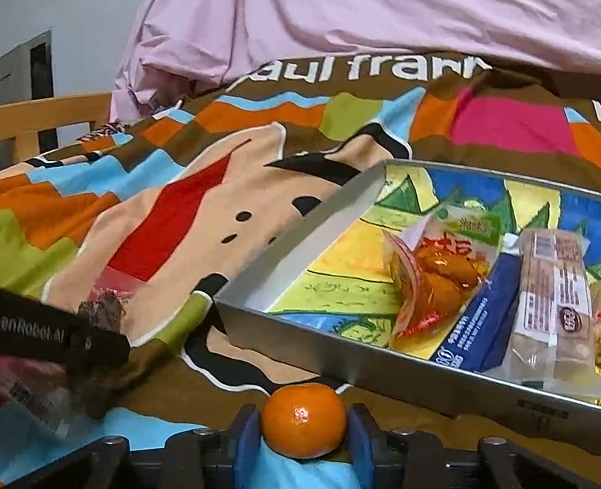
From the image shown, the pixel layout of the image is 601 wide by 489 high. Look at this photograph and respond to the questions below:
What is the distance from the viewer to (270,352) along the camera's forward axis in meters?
0.225

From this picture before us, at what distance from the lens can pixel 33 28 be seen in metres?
1.176

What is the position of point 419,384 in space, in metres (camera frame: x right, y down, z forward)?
(0.053, 0.060, 0.172)

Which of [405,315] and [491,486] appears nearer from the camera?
[491,486]

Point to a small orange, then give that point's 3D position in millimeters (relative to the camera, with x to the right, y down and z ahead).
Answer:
(305,419), at (2, 58, 132)

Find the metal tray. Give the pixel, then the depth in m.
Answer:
(355, 365), 0.191 m

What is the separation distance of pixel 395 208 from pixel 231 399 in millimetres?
245

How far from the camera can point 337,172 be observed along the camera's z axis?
1.295ft

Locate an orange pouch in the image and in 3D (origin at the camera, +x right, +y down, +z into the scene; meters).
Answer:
(439, 278), at (0.078, 0.017, 0.227)

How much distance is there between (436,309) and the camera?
21.7 cm

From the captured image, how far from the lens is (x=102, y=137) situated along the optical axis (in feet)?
1.927

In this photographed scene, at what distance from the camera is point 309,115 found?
0.461m

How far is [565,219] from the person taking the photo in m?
0.308

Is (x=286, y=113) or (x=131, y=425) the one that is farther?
(x=286, y=113)

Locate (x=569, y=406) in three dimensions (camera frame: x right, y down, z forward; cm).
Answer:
(10.6, 5.9, 13.0)

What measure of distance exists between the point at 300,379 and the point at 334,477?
75 millimetres

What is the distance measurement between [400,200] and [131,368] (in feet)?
0.916

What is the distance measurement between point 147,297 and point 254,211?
0.126 meters

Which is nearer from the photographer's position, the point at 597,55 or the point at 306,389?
the point at 306,389

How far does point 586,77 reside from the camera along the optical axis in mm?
469

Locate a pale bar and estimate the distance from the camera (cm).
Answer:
(551, 303), 16.8 cm
